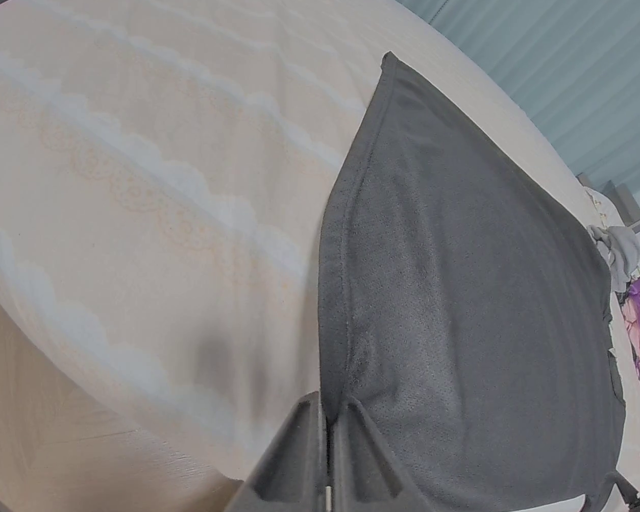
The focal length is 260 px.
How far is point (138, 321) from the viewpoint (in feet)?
0.286

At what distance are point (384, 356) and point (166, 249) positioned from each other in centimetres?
11.0

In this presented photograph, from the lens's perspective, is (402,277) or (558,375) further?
(558,375)

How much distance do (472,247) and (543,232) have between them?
21.0cm

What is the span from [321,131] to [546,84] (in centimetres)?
169.5

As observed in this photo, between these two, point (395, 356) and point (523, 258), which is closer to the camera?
point (395, 356)

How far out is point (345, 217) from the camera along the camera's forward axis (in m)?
0.147

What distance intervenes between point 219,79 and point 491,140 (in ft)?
1.227

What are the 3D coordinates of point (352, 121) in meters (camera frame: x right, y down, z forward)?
(0.025, -0.106, 0.196)

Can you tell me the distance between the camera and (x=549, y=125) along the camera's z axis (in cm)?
113.6

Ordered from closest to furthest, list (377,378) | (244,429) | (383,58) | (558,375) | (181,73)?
(244,429) → (377,378) → (181,73) → (558,375) → (383,58)

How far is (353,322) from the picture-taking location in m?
0.124

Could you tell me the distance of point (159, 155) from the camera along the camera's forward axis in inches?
4.45

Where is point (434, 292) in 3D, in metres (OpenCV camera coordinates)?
(0.070, 0.022, 0.154)

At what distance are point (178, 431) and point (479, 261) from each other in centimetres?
22.2

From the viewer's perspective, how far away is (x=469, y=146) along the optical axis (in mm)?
280

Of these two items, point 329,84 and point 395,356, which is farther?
point 329,84

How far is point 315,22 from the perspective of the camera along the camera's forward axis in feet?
0.899

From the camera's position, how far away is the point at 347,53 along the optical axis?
258 mm

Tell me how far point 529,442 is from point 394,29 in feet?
2.302

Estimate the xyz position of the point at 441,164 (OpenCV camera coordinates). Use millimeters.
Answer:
(113, -87, 228)

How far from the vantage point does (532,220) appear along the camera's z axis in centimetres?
28.7

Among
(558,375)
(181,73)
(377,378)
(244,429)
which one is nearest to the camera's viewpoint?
(244,429)
